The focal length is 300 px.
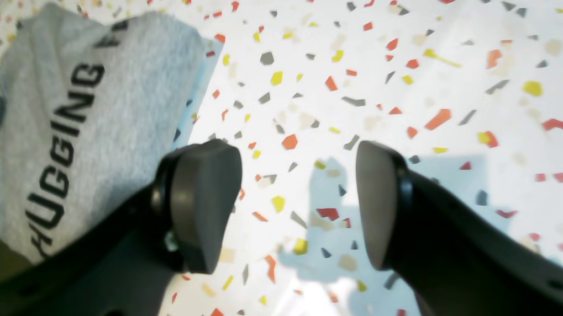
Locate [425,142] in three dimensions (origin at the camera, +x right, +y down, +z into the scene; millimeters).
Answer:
(105, -11, 217)

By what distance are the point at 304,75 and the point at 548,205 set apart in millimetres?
196

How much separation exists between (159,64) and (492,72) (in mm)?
256

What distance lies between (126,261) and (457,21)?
275 millimetres

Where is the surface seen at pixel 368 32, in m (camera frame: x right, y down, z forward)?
(0.073, -0.105, 0.256)

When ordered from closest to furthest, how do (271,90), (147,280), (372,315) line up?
(147,280)
(372,315)
(271,90)

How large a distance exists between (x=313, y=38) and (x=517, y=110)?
0.166 metres

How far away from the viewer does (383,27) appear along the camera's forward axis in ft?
0.830

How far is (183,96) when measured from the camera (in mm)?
273

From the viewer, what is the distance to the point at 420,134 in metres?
0.220

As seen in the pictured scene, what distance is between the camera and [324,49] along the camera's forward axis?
263 millimetres

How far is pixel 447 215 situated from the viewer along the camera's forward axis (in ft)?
0.222

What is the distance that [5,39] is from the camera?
1.511 ft

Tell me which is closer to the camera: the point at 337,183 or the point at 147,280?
the point at 147,280

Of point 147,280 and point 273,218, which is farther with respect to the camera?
point 273,218

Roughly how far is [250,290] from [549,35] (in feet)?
0.940

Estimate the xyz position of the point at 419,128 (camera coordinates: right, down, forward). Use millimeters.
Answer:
(102, -22, 221)

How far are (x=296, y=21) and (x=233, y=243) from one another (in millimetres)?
203

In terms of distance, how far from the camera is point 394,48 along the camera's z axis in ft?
0.803

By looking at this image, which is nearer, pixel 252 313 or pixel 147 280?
pixel 147 280

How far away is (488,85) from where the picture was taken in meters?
0.217

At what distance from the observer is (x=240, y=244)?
232mm

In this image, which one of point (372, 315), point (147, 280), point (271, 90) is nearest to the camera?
point (147, 280)
